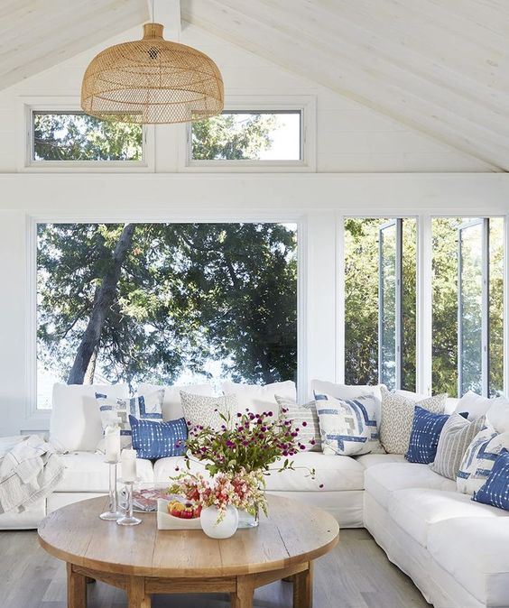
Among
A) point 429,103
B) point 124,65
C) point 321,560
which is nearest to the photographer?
point 124,65

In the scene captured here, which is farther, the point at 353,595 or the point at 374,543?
the point at 374,543

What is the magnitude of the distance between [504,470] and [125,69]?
2718 mm

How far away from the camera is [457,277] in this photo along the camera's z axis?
6.59m

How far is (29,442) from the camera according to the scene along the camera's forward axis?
5.39m

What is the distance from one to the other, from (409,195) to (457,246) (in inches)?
23.2

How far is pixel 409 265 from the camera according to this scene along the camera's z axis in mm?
6602

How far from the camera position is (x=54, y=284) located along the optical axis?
6.57m

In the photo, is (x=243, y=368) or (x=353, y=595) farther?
(x=243, y=368)

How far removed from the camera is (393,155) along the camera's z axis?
21.5 ft

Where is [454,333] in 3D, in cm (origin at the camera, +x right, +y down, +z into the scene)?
(165, 24, 660)

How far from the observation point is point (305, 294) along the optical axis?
6543 mm

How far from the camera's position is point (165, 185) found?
6.43 meters

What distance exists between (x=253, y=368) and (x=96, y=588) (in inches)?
108

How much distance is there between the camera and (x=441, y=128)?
20.3ft

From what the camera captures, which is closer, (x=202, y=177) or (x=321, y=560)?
(x=321, y=560)

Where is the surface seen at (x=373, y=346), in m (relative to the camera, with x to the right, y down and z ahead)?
(0.98, 0.35, 6.60)

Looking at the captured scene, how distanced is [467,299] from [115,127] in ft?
10.5

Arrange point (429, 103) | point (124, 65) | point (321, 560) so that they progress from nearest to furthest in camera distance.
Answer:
point (124, 65), point (321, 560), point (429, 103)

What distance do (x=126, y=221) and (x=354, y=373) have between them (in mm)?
2242

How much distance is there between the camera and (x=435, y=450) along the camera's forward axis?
508 cm

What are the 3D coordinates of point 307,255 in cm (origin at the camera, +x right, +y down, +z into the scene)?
(43, -39, 654)

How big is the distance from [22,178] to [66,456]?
7.61 feet
